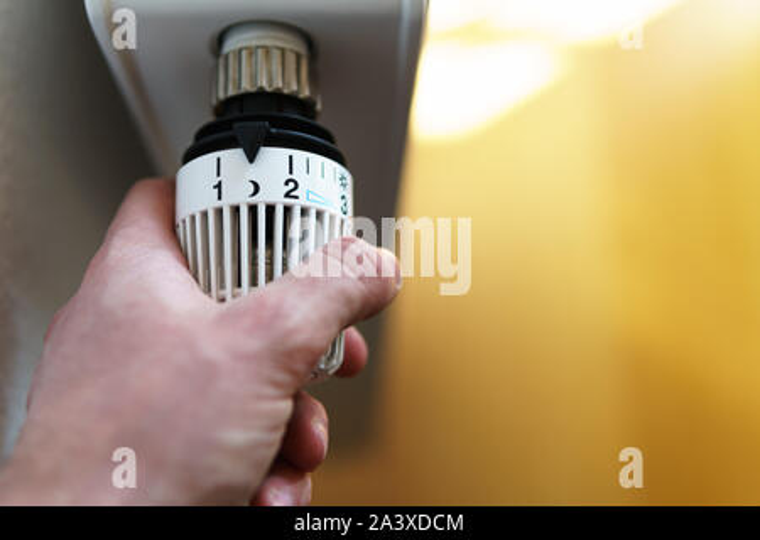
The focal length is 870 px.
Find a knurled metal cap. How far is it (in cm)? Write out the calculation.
Pixel: (264, 63)
Edge pixels: (218, 59), (308, 64)
Span in the image = sqrt((308 - 218)^2 + (64 - 59)^2) = 90 px
Physical span ≈ 2.9 cm
Depth = focal length * physical span / span in the image = 870 * 2.9 / 90 = 28.0 cm
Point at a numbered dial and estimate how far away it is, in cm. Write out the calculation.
Pixel: (264, 181)
Edge pixels: (178, 181), (352, 183)
Span in the image = sqrt((352 - 178)^2 + (183 - 181)^2) = 174 px
Physical span ≈ 5.2 cm
Depth = focal length * physical span / span in the image = 870 * 5.2 / 174 = 26.0 cm
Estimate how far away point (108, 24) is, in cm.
27.4
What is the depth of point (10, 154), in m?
0.28
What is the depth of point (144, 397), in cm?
22.9
